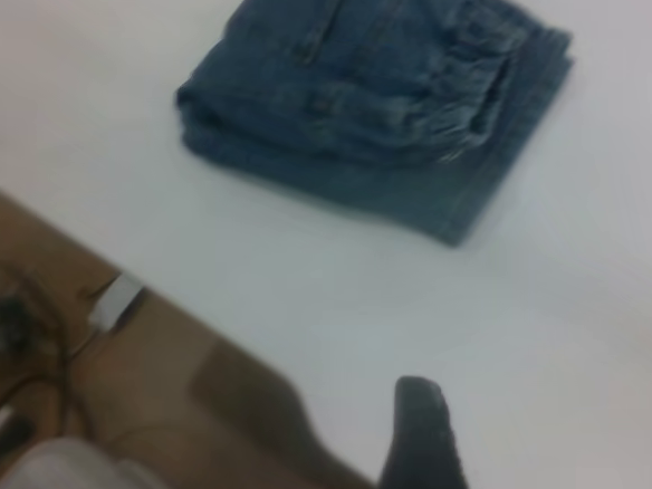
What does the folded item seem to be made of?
It seems to be made of denim.
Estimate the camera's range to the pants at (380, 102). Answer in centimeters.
50.1 cm
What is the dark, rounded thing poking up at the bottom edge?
Probably a gripper finger
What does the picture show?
A folded blue garment lies on a white tabletop, with a dark gripper finger at the bottom and cables on the brown floor below.
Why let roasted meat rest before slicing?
Resting helps the meat keep more of its juices when it's cut.
